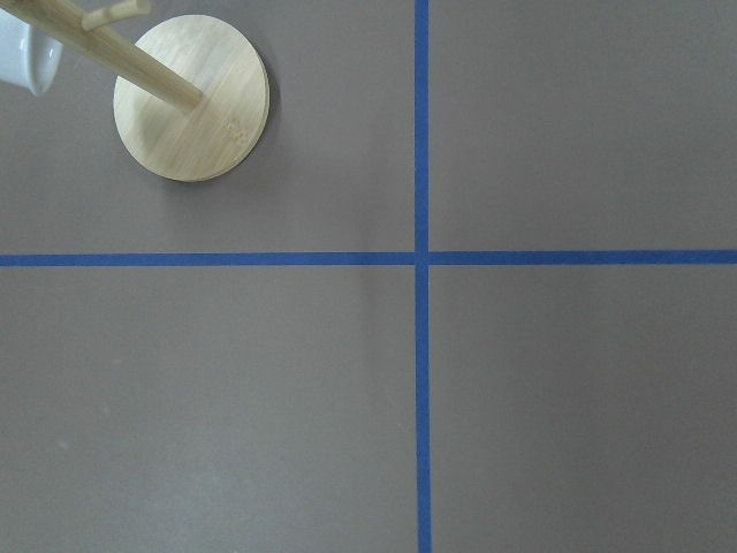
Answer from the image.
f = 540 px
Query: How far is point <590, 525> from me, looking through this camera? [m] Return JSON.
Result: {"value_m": 0.361}
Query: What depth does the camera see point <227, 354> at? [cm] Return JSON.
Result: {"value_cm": 40.1}
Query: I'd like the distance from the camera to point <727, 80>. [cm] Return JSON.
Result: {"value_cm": 33.6}
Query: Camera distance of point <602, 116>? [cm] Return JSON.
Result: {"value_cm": 35.0}
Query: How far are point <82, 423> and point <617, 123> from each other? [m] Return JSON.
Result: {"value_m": 0.451}
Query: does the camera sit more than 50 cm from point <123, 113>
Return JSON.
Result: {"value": false}
